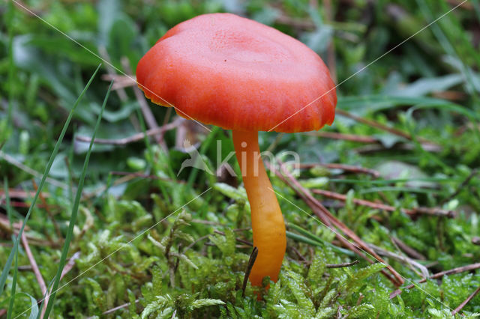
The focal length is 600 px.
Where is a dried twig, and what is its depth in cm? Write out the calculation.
Position in the image: (385, 206)
Edge pixels: (311, 189), (454, 216)
Size in the image = sqrt((454 - 311)^2 + (216 - 189)^2) = 146 px
Actual size: about 4.4 cm
Distance from the camera = focal length * actual size / size in the image = 600 * 4.4 / 146 = 18.1 cm
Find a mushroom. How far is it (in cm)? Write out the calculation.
Position in the image: (242, 101)
Edge pixels: (206, 16), (276, 278)
Size in the image = sqrt((276 - 206)^2 + (278 - 16)^2) = 271 px
Actual size: about 5.7 cm
Distance from the camera = focal length * actual size / size in the image = 600 * 5.7 / 271 = 12.6 cm
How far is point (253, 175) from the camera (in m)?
0.14
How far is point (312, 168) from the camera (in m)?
0.20
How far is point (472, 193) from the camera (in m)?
0.19
